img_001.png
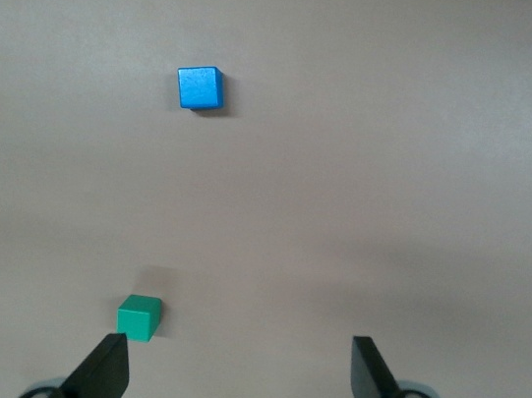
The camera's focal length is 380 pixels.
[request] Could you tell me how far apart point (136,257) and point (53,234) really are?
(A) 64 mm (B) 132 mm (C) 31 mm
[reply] (B)
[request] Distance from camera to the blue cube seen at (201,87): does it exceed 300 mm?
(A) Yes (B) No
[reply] (A)
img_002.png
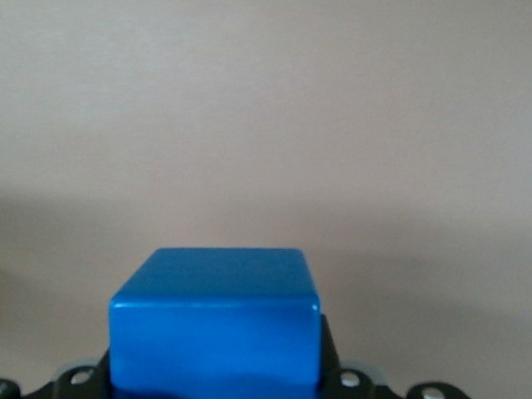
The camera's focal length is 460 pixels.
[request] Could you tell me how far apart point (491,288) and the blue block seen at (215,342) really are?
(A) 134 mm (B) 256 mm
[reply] (B)
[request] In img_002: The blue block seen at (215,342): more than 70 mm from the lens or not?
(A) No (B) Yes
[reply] (B)
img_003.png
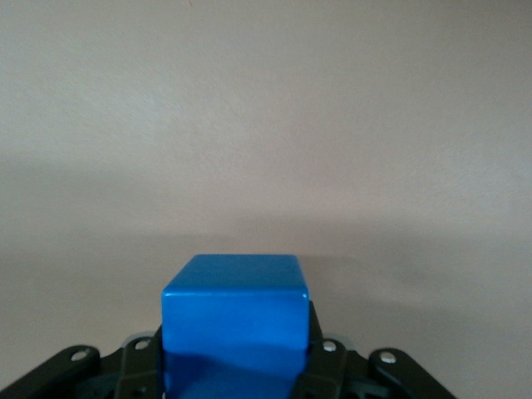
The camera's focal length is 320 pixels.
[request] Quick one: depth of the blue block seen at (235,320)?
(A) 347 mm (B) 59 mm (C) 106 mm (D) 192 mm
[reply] (C)
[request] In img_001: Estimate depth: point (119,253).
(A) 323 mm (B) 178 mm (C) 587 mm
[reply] (C)
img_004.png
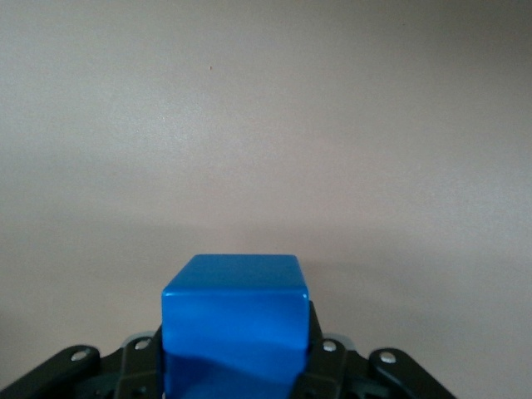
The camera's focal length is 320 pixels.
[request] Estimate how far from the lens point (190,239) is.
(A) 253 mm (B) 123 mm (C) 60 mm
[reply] (A)
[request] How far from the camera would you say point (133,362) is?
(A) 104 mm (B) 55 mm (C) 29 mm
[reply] (A)
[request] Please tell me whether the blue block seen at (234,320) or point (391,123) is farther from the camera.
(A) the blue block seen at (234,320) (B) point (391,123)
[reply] (B)
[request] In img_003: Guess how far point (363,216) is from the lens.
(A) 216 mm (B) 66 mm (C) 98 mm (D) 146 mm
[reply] (A)
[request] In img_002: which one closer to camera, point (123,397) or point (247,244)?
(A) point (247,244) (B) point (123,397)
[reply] (B)
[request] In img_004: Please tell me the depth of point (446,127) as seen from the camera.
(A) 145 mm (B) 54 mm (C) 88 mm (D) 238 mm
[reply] (D)
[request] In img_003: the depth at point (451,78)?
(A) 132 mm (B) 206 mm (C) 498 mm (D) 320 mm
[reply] (B)
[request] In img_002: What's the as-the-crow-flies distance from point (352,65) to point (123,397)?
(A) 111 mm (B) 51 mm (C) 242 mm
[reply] (C)
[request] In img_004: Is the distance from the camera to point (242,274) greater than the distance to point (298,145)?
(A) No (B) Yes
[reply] (A)
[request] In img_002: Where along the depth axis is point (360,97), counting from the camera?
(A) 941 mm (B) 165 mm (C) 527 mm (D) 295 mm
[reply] (D)
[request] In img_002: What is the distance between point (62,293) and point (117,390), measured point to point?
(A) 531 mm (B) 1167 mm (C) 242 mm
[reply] (C)
